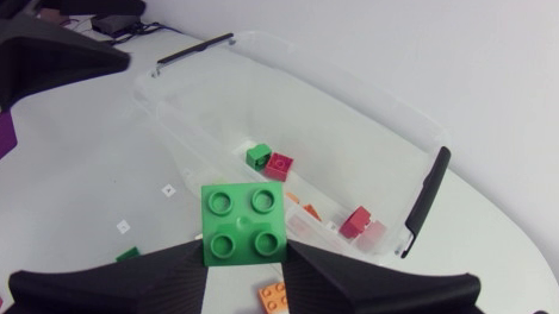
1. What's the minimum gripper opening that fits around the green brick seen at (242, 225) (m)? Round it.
roughly 0.03 metres
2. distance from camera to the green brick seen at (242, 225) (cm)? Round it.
I'd say 10 centimetres.
